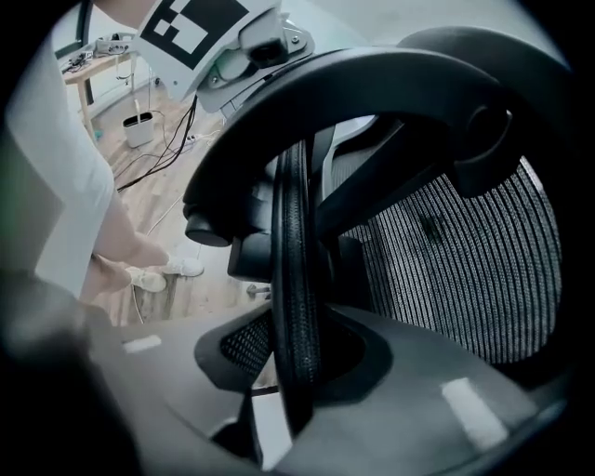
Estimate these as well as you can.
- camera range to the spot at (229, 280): 835 mm.
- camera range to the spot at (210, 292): 747 mm.
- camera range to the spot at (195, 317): 643 mm.
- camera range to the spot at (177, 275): 671 mm.
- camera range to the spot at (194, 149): 1007 mm.
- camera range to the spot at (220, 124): 1289 mm.
